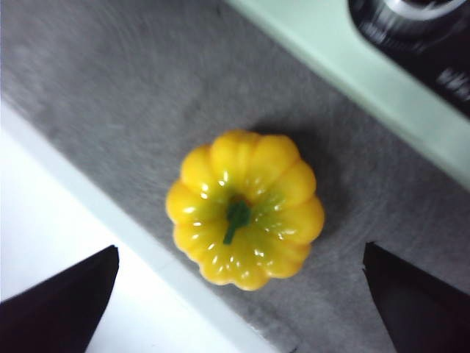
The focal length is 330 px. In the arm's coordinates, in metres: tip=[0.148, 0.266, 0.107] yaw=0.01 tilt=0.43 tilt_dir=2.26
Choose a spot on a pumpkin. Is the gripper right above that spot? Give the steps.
Pumpkin: at (244, 208)
Going straight down, the gripper lands at: (266, 232)
Offset right in the picture ≈ -0.011 m
Offset up in the picture ≈ 0.012 m
Picture right, in the arm's axes = (cos(yaw), sin(yaw)) = (cos(0.01), sin(0.01)) = (1.000, 0.010)
Picture up, in the arm's axes = (-sin(yaw), cos(yaw)) = (-0.010, 1.000)
Move = offset right × picture right + offset up × picture up = -0.011 × (1.000, 0.010) + 0.012 × (-0.010, 1.000) = (-0.011, 0.012) m
Target = tip + move = (0.148, 0.266) + (-0.011, 0.012) = (0.137, 0.278) m
Distance to move = √((-0.011)² + 0.012²) = 0.016 m
Lined up (within 0.02 m)? 0.016 < 0.02, so yes
